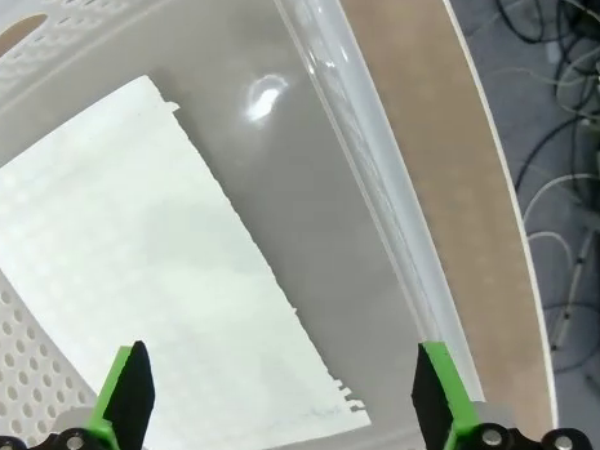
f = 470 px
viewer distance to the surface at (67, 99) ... 184 millimeters
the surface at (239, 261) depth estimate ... 212 millimeters
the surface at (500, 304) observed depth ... 220 millimeters
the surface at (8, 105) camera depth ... 181 millimeters
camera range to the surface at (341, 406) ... 245 millimeters
